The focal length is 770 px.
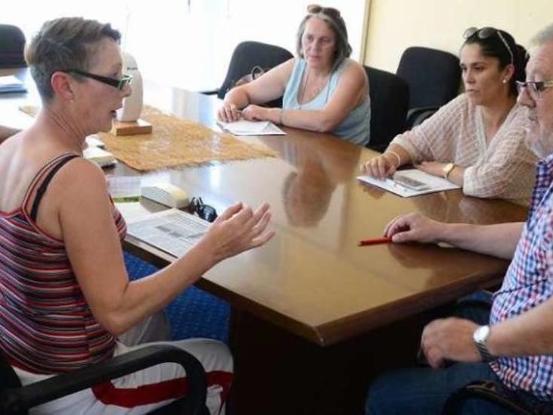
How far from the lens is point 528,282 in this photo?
137 centimetres

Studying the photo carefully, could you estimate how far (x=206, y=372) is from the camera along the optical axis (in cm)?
152

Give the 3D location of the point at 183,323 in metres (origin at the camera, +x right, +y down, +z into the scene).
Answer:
(-0.34, 0.43, 2.83)

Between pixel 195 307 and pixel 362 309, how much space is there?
166 cm

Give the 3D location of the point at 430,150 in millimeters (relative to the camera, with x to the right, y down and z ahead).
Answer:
(492, -182, 2477)

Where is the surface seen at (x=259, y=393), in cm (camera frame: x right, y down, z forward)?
(-4, 45, 187)

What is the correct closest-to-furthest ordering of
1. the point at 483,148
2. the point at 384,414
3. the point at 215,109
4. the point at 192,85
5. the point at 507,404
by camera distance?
the point at 507,404, the point at 384,414, the point at 483,148, the point at 215,109, the point at 192,85

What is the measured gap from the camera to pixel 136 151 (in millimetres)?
2328

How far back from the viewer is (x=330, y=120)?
2.87 meters

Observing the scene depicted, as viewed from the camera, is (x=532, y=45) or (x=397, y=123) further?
(x=397, y=123)

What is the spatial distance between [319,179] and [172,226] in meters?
0.62

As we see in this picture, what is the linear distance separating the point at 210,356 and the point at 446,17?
315 centimetres

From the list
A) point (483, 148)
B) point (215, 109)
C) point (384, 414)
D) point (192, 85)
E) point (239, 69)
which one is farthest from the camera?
point (192, 85)

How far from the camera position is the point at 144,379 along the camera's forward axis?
1.45 meters

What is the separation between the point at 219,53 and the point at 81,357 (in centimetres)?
436

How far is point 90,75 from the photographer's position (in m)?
1.41

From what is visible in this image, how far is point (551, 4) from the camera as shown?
12.3 feet

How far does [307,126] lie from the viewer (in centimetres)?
286

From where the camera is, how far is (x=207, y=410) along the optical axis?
1.51 meters

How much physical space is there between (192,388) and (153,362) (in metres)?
0.13

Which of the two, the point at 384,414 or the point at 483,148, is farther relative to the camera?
the point at 483,148

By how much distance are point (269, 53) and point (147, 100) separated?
0.95 meters

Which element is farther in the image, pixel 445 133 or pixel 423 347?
pixel 445 133
